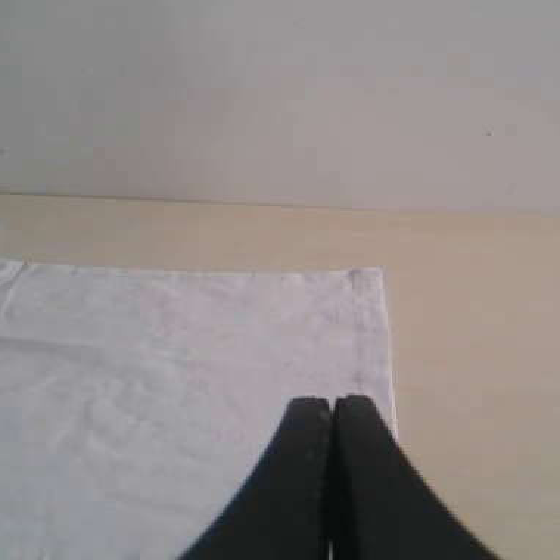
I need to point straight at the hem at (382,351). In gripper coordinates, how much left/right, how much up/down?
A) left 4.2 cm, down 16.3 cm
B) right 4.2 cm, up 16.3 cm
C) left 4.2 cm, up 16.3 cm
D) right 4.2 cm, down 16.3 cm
D) right 4.2 cm, down 16.3 cm
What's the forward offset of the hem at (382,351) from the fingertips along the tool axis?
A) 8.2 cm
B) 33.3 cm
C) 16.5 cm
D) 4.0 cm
B) 33.3 cm
